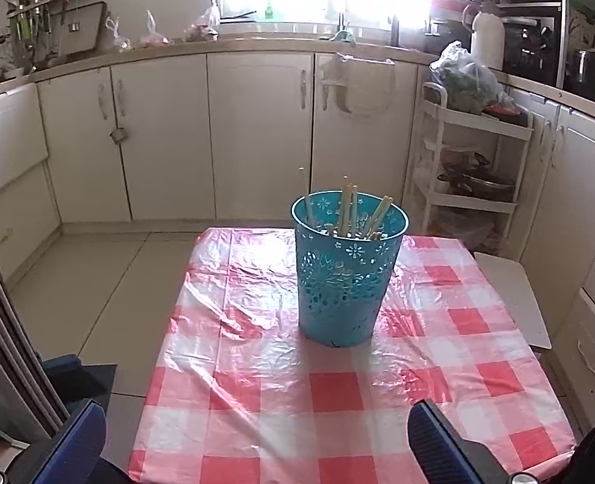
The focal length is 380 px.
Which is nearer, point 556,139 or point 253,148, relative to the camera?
point 556,139

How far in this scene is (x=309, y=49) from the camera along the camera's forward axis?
1180mm

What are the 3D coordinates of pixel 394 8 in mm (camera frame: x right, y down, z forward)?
(465, -1075, 1447)

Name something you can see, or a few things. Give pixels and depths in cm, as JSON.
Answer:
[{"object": "white trolley", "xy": [478, 203], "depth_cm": 117.3}, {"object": "turquoise perforated holder", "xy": [346, 273], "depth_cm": 38.8}, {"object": "red-and-white checked cloth", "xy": [306, 407], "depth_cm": 36.5}]

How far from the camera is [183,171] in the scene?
1.393m

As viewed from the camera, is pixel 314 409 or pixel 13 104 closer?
pixel 314 409

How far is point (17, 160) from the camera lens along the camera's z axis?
1.095 m

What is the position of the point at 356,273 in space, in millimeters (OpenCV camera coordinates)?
(61, 32, 388)

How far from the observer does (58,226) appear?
1.459m

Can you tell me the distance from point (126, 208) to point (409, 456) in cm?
145.6

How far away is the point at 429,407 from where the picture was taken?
9.8 cm

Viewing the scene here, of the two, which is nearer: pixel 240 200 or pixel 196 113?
pixel 196 113

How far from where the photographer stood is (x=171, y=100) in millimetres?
1249

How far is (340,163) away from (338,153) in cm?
4.2

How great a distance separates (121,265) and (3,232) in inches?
19.19

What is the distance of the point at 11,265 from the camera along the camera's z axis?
1.123 m

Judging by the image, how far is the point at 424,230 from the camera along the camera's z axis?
1.258 m

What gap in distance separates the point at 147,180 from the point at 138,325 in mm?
619
